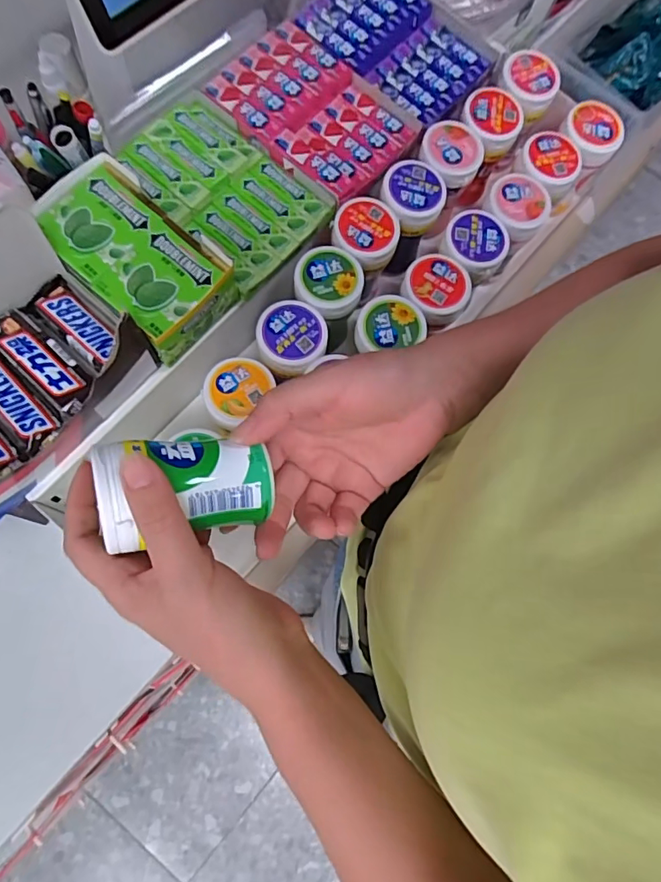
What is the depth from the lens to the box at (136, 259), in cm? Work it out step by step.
Edge pixels: (58, 182), (210, 328)
Actual span across the view ≈ 15.6 cm
Apparent span = √((210 − 58)² + (328 − 182)²) = 211 px
Focal length ≈ 500 px
Distance from the camera = focal length × actual span / apparent span = 500 × 15.6 / 211 = 37.0 cm
